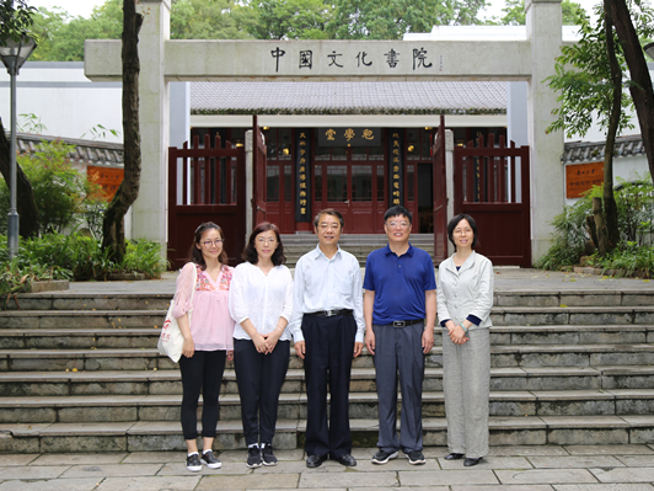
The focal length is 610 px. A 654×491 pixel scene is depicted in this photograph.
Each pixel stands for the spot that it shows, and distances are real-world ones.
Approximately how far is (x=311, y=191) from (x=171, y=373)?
10.8 m

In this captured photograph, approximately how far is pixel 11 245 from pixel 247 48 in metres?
4.80

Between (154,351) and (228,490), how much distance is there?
71.0 inches

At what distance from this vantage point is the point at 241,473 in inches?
145

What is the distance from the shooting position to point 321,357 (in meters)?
3.75

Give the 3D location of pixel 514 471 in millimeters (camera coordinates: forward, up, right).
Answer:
(3623, -1348, 1117)

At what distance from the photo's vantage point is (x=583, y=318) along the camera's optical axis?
17.5 feet

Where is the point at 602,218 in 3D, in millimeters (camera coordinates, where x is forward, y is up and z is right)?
(8975, 400, 4081)

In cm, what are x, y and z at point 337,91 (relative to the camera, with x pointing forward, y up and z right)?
(1516, 382, 26)

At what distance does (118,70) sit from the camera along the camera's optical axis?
394 inches

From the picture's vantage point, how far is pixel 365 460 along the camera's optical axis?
383cm

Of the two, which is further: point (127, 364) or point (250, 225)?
point (250, 225)

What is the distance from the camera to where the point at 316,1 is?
28.1 m

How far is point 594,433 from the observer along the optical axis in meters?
4.09

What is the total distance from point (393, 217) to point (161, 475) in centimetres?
211

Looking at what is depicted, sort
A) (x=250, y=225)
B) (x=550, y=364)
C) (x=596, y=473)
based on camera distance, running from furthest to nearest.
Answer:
1. (x=250, y=225)
2. (x=550, y=364)
3. (x=596, y=473)

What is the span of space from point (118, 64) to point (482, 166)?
6.16 meters

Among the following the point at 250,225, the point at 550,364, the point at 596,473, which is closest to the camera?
the point at 596,473

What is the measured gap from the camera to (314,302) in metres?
3.76

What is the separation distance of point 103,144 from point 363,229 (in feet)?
21.0

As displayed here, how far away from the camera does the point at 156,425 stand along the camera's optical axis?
4249 millimetres

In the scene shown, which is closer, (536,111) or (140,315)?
(140,315)
